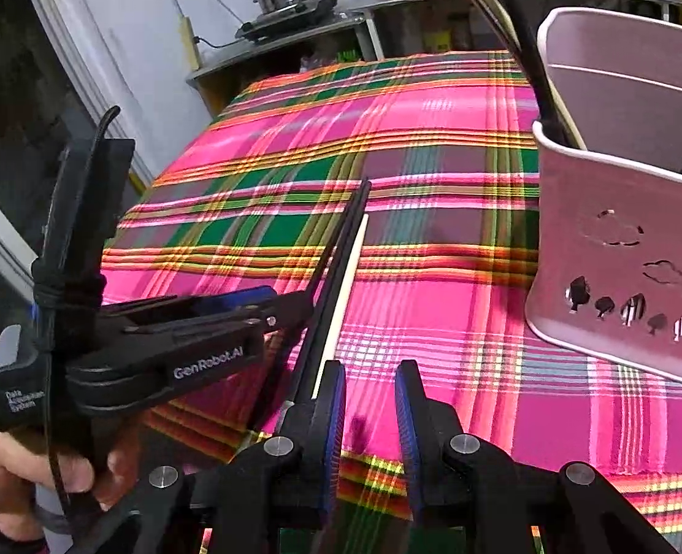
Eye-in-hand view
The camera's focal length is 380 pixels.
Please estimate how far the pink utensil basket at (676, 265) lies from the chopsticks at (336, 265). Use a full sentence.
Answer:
The vector from the pink utensil basket at (676, 265) to the chopsticks at (336, 265) has a length of 19.6 cm.
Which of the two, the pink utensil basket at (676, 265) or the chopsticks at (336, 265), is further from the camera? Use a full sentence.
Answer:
In this photo, of the pink utensil basket at (676, 265) and the chopsticks at (336, 265), the more distant one is the chopsticks.
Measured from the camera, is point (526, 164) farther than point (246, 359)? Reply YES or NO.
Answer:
YES
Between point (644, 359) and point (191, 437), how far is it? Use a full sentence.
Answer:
The vector from point (191, 437) to point (644, 359) has a length of 25.0 cm.
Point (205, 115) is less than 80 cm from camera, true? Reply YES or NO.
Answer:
NO
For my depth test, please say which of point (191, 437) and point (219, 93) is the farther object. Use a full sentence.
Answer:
Seen from the camera, of point (191, 437) and point (219, 93) the further one is point (219, 93).
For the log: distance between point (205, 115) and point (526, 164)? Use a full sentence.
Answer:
The vector from point (205, 115) to point (526, 164) has a length of 144.5 cm.
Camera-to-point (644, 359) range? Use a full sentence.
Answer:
The camera sees point (644, 359) at a depth of 13.5 cm.
